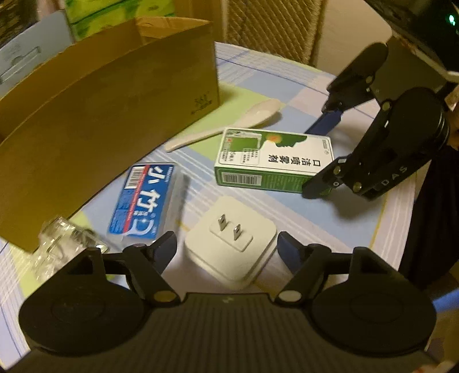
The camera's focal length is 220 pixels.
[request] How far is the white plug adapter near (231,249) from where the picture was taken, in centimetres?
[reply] Approximately 18.2 cm
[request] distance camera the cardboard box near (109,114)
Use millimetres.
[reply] Approximately 182 mm
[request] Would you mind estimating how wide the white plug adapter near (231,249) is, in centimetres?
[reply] Approximately 7.4 cm
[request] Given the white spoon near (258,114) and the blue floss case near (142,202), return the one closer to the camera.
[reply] The blue floss case
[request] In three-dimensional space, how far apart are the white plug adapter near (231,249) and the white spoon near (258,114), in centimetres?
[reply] Approximately 18.2 cm
